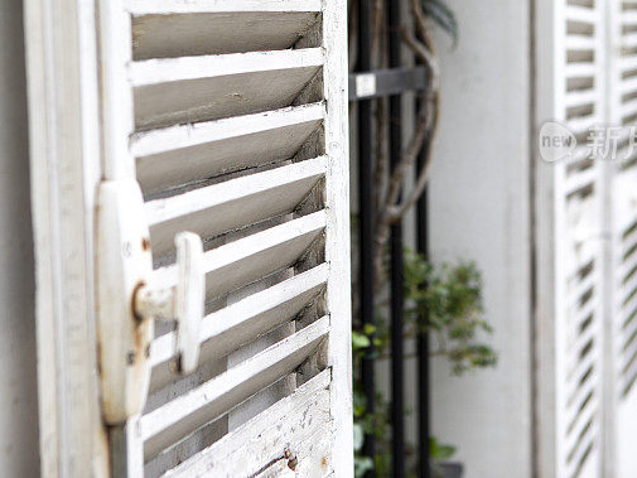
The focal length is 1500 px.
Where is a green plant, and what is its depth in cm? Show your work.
Position in the image: (433, 317)
Opposite edges: (357, 476), (463, 264)
Size in pixels = sqrt((463 - 357)^2 + (476 - 264)^2) = 237 px
Physical size: about 24.1 cm
Distance from the camera = focal length * physical size / size in pixels = 1500 * 24.1 / 237 = 152.5 cm
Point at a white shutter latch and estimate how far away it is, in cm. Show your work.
Position in the image: (139, 298)
Opposite edges: (136, 182), (139, 411)
Size in pixels = sqrt((139 - 136)^2 + (411 - 182)^2) = 229 px
Physical size: about 13.8 cm
Distance from the camera = focal length * physical size / size in pixels = 1500 * 13.8 / 229 = 90.4 cm
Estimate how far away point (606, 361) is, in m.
1.793
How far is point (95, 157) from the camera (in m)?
0.896
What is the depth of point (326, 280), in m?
1.056
